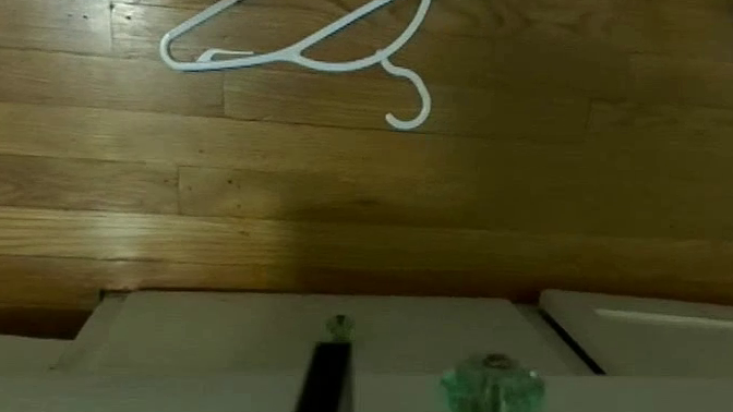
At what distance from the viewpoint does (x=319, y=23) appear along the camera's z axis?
883 millimetres

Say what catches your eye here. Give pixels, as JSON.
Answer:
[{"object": "hanger", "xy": [365, 20]}, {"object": "green glass knob", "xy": [493, 410]}]

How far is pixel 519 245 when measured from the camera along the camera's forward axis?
96.8 centimetres

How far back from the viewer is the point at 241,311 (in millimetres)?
875

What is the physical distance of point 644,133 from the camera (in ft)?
3.11

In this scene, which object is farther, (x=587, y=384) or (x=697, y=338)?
(x=697, y=338)

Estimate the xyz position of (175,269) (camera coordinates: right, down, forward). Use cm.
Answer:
(-21.9, 7.5, 93.2)

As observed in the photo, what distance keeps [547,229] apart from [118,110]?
1.662ft

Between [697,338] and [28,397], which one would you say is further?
[697,338]

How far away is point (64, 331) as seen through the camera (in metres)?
0.94

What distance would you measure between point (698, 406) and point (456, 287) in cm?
70.5

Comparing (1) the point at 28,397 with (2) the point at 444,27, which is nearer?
(1) the point at 28,397

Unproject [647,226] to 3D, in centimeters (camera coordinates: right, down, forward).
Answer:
(35.0, 2.5, 98.0)

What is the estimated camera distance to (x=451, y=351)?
2.608ft

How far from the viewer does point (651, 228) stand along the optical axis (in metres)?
0.98

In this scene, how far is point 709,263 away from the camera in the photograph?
1003 millimetres

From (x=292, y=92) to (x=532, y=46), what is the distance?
27.3 centimetres

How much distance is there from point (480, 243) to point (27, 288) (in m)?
0.52
